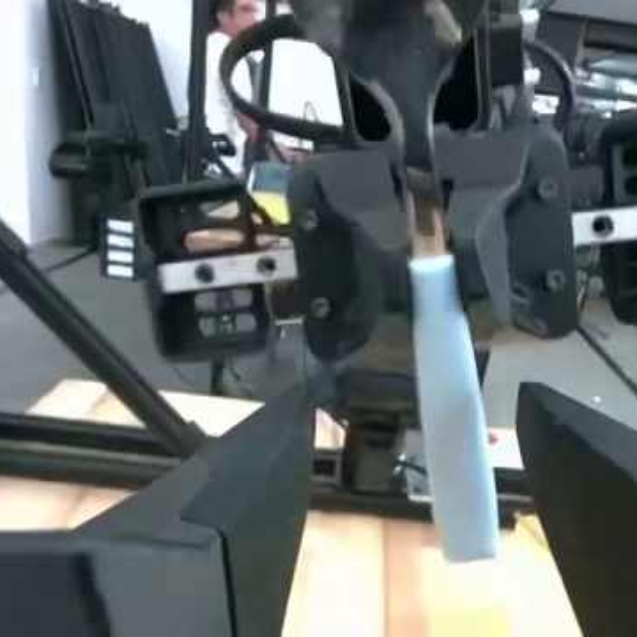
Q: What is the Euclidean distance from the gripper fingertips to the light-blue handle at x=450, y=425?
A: ~9 mm
